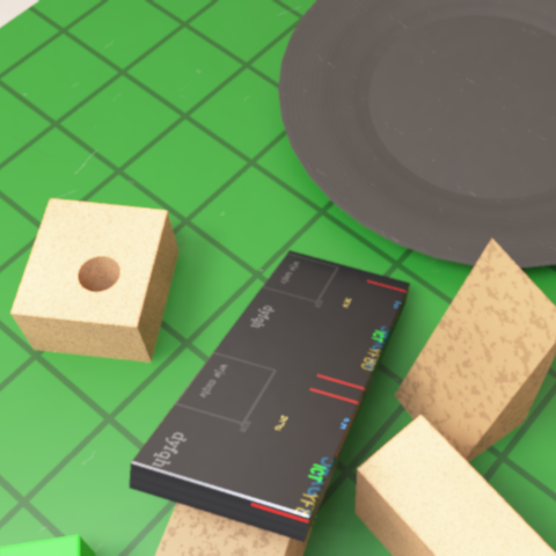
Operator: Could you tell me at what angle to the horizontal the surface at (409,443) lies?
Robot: 0 deg.
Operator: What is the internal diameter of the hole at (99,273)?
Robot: 2.0 cm.
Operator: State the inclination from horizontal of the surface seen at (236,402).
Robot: 32 deg.
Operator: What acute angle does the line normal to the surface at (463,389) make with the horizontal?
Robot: 22 deg.
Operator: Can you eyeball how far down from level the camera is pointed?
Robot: 59 deg.
